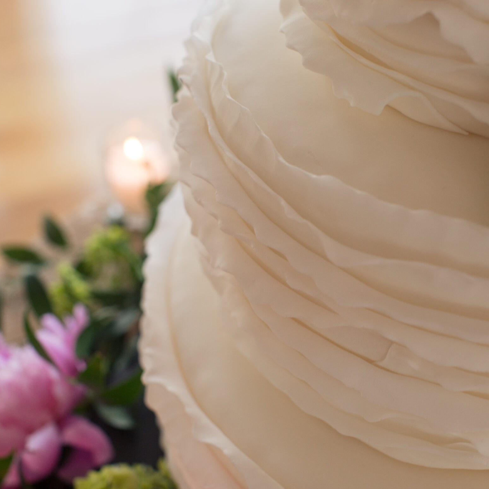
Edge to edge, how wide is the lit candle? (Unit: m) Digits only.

0.049

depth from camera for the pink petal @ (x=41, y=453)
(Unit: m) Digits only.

0.613

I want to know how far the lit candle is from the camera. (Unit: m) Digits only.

0.844

